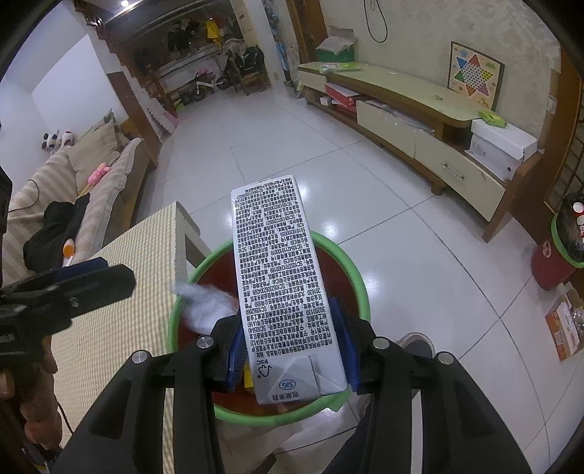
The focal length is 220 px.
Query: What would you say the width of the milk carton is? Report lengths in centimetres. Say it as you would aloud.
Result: four centimetres
